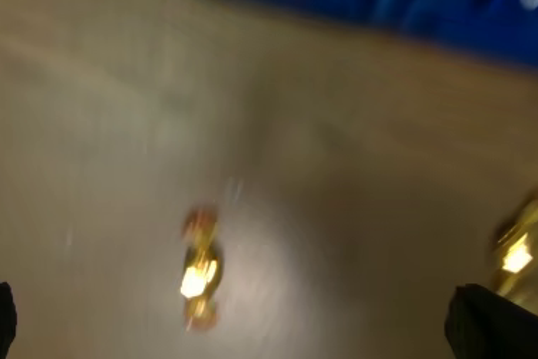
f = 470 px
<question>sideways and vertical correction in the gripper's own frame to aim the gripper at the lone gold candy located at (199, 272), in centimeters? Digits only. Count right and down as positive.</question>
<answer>(-2.2, 11.0)</answer>
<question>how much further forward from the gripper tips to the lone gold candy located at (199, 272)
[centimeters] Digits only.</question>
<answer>11.6</answer>
